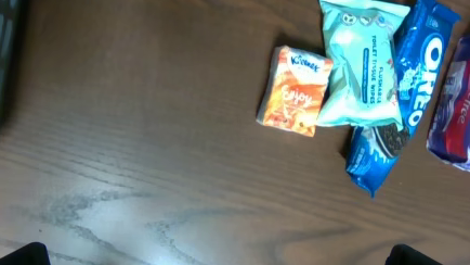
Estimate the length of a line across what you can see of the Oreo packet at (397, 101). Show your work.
Physical size: about 18.7 cm
Endpoints: (361, 186), (441, 4)
Apparent size = sqrt((441 - 361)^2 + (186 - 4)^2) = 199 px
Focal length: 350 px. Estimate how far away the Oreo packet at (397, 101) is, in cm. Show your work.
Distance from the camera = focal length * physical size / apparent size = 350 * 18.7 / 199 = 32.9 cm
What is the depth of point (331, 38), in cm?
31.8
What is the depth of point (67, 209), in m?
0.32
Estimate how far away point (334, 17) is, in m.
0.32
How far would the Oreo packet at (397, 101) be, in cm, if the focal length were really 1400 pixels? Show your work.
Distance from the camera = focal length * physical size / apparent size = 1400 * 18.7 / 199 = 131.6 cm
